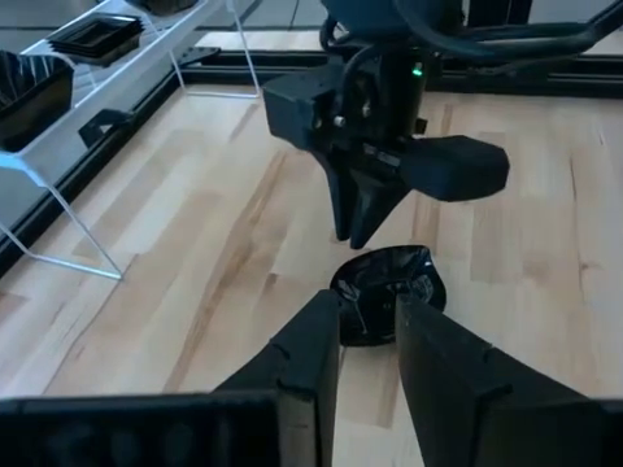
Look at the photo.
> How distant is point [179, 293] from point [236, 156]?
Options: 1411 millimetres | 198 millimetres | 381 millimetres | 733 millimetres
198 millimetres
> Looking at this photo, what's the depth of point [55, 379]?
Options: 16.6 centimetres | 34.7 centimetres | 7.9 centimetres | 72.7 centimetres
34.7 centimetres
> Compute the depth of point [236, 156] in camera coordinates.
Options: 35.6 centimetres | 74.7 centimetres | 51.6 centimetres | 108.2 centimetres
51.6 centimetres
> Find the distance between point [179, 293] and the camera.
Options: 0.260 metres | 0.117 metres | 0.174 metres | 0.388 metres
0.388 metres
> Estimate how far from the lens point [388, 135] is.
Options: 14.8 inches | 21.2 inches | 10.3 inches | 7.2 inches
10.3 inches
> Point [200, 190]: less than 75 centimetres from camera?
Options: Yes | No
Yes
